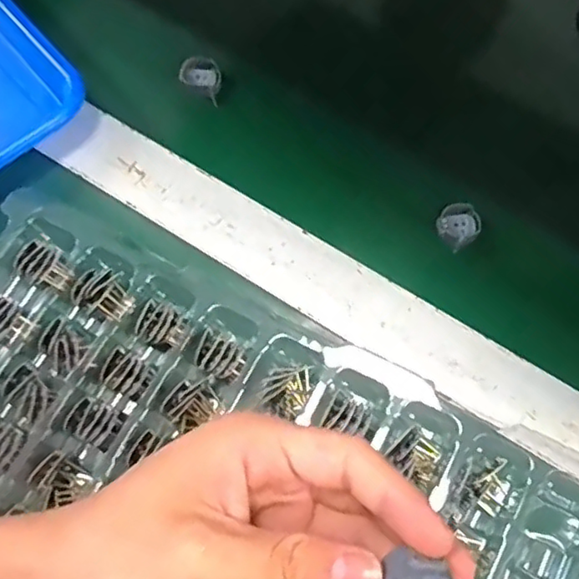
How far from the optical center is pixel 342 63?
0.561 m

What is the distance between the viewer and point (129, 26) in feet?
1.829

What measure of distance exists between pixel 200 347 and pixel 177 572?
0.668ft

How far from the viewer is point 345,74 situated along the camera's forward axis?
0.572m

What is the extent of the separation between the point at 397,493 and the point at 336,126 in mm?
443

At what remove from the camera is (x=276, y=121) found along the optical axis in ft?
1.860

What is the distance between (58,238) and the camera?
1.386ft

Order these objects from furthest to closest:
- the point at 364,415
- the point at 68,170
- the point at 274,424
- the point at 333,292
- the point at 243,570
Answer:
1. the point at 68,170
2. the point at 333,292
3. the point at 364,415
4. the point at 274,424
5. the point at 243,570

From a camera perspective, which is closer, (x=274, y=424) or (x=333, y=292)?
(x=274, y=424)

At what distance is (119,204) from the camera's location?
0.448 m

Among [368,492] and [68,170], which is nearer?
[368,492]

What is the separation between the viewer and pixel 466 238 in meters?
0.426

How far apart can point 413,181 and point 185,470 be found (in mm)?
456

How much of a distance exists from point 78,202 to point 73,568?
29.3 centimetres

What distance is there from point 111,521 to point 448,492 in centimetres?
19.5

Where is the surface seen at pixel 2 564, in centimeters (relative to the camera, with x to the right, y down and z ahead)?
(-9.5, 9.1, 21.2)

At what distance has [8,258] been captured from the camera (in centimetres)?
40.6

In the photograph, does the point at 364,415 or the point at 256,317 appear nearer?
the point at 364,415

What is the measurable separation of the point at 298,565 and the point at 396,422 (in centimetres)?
17.0

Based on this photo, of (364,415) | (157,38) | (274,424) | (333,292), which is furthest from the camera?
(157,38)

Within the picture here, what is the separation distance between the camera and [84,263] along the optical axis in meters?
0.403

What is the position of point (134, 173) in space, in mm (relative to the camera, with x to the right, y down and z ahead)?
(-106, -79, 455)

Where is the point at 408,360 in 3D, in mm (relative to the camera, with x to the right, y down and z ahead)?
(75, 45, 387)
